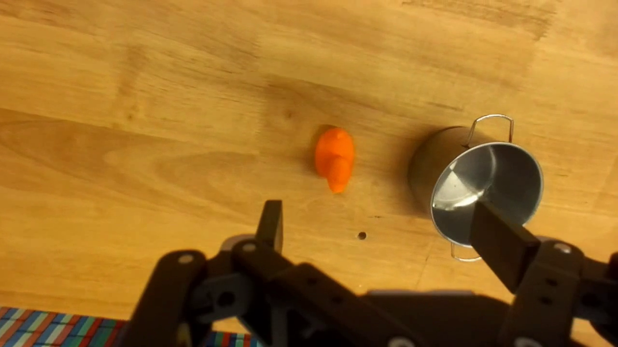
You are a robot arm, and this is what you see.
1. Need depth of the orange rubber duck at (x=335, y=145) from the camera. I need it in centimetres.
About 32.0 cm.
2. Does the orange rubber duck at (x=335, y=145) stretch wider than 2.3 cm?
Yes
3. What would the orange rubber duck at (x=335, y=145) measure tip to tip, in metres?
That's around 0.059 m.
